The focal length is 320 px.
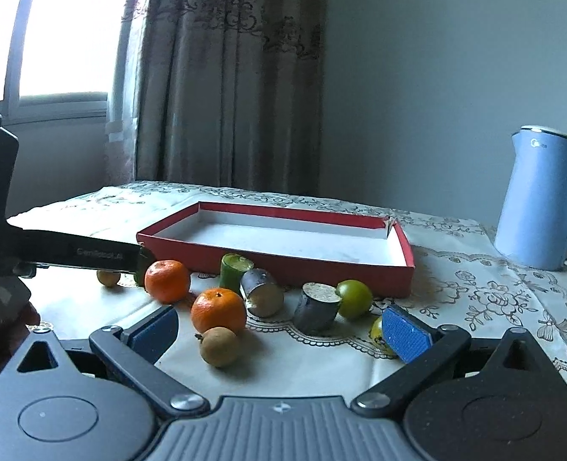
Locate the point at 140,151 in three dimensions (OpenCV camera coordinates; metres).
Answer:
(-0.426, -0.236, 0.858)

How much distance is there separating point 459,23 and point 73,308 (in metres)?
1.35

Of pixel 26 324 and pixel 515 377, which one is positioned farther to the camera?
pixel 26 324

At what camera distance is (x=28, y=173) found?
2.476 feet

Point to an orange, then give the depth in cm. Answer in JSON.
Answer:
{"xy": [219, 310], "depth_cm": 22.4}

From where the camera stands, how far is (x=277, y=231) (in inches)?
19.07

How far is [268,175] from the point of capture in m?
1.32

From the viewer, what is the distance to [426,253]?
43.1 centimetres

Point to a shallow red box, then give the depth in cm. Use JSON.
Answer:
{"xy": [368, 270], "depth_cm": 29.9}

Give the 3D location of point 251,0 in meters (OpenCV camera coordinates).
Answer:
(-0.115, -0.839, 0.932)

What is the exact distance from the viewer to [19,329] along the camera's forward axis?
153 millimetres

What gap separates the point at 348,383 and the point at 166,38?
1.00m

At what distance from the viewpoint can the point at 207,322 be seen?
0.729ft

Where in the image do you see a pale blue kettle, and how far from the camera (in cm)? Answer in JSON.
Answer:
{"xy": [546, 204], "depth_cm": 37.1}

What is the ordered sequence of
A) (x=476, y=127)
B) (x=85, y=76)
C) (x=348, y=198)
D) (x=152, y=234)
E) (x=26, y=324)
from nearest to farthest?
(x=26, y=324), (x=152, y=234), (x=85, y=76), (x=476, y=127), (x=348, y=198)

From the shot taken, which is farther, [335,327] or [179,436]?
[335,327]

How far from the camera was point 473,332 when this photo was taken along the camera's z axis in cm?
24.7

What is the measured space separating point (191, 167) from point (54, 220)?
555 millimetres

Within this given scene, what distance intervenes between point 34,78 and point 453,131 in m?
1.47

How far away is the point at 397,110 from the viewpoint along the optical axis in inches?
44.87
